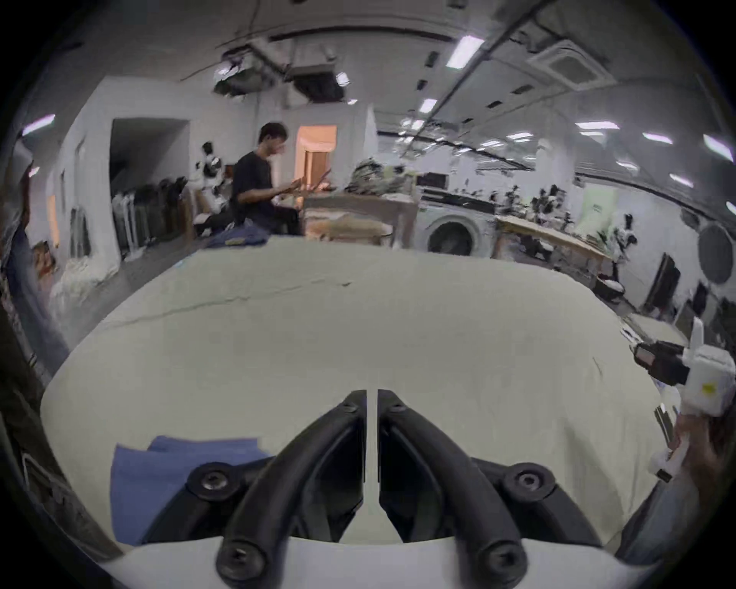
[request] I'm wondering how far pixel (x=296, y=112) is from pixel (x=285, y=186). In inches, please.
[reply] My estimate is 227.0 inches.
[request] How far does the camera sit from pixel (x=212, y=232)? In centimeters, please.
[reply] About 282.7 centimeters from the camera.
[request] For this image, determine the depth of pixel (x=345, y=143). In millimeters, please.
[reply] 5173 millimeters, roughly.
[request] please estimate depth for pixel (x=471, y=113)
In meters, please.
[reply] Approximately 5.831 meters.
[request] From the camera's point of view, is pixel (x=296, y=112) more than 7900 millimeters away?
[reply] no
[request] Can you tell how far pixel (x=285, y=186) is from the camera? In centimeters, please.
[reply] The depth is 135.5 centimeters.
